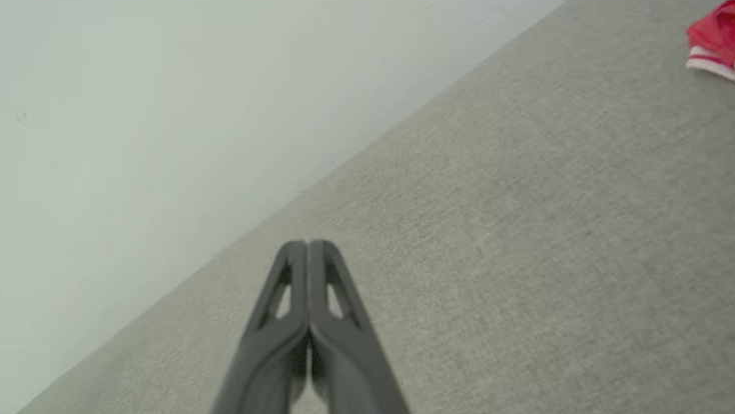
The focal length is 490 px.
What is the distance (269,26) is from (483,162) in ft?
1.214

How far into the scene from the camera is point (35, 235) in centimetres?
68.7

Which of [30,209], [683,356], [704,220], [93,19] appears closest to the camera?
[683,356]

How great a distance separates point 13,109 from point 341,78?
43.3 cm

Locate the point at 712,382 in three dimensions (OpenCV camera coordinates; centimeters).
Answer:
(11.2, 5.7, 16.9)

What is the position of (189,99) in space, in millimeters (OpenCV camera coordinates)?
(-229, -139, 610)

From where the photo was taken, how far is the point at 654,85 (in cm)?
28.0

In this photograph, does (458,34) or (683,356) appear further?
(458,34)

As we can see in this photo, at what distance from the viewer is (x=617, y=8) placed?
1.202 ft

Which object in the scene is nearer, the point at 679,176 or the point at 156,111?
the point at 679,176

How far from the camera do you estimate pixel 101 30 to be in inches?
21.96

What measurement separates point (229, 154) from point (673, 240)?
545 millimetres

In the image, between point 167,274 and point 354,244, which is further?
point 167,274

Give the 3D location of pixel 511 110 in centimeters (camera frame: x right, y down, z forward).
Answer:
(9.5, -6.5, 34.8)

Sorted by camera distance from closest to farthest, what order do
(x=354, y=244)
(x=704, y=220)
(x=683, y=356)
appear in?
(x=683, y=356), (x=704, y=220), (x=354, y=244)

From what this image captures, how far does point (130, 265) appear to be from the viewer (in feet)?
2.385

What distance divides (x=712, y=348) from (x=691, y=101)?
0.134 metres

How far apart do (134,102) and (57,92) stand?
100 mm

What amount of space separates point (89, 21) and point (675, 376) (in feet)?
2.102

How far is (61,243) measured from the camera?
2.291 ft

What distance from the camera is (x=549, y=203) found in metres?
0.261

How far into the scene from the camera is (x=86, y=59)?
57.2 cm

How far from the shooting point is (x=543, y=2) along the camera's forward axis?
0.595m
